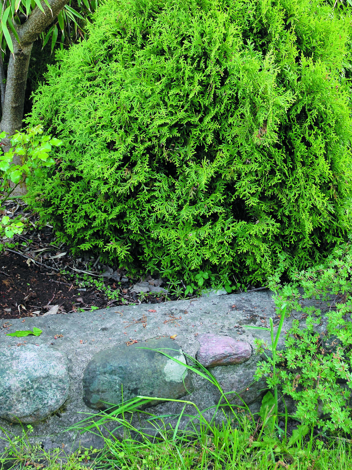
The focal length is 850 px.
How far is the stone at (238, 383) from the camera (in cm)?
234.0
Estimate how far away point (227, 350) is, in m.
2.340
